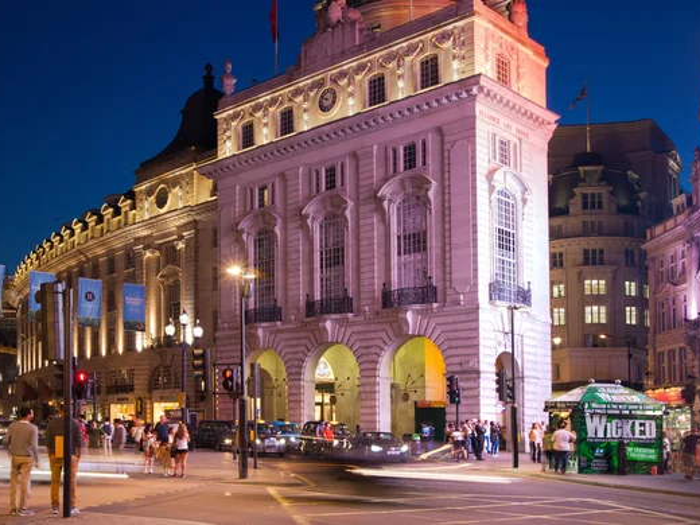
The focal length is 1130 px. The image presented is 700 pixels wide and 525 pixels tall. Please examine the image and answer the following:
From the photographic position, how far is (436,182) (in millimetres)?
54927

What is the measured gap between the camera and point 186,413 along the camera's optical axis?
1818 inches

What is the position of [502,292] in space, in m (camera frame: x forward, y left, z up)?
(53.82, -7.27, -1.44)

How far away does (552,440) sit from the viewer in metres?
37.2

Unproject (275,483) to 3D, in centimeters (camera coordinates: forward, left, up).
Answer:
(3060, 202, -600)

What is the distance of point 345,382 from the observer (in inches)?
2579

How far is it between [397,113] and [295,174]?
343 inches

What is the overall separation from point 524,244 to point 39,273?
995 inches

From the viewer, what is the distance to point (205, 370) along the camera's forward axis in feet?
123

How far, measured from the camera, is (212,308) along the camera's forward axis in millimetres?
76019

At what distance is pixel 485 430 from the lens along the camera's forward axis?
48872 mm

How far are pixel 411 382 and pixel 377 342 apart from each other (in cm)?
706

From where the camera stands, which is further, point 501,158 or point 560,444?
point 501,158

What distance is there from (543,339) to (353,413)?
12886mm

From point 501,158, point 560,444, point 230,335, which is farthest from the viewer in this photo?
point 230,335

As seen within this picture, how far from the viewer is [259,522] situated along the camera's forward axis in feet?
65.7

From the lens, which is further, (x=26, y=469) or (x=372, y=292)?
(x=372, y=292)

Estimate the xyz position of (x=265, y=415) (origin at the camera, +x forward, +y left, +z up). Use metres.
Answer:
(67.98, 5.06, -9.19)

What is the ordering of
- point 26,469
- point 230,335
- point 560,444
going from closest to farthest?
point 26,469
point 560,444
point 230,335

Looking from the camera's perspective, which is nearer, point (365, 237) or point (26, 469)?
point (26, 469)

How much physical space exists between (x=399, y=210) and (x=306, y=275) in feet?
24.1

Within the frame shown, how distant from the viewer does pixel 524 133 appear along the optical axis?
57.5 meters

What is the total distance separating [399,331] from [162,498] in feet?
102
